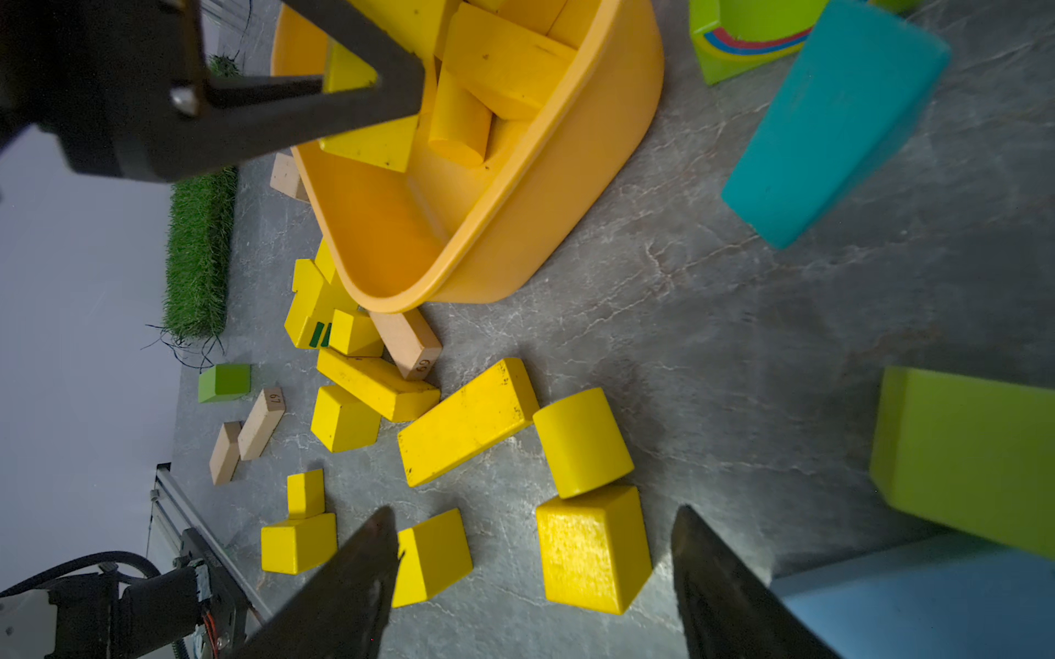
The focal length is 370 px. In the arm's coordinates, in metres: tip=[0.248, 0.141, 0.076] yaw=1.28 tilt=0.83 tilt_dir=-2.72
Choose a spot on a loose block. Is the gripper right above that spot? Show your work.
Loose block: pixel (594, 547)
Going straight down, the gripper lands at: (599, 491)
Offset right in the image ~ 0.000 m
Offset up in the image ~ -0.016 m
Image right, in the arm's axes = (cos(yaw), sin(yaw)) = (cos(1.28), sin(1.28)) = (0.287, 0.958)
Image up, in the arm's axes = (-sin(yaw), cos(yaw)) = (-0.958, 0.287)
Move = offset right * image right + offset up * image up = 0.000 * (0.287, 0.958) + (-0.016) * (-0.958, 0.287) = (0.015, -0.005) m
Goal = tip + move = (0.248, 0.141) + (0.015, -0.005) = (0.263, 0.136) m
Distance to move = sqrt(0.015**2 + (-0.005)**2) = 0.016 m
Lined up (within 0.02 m)? 0.016 < 0.02, so yes
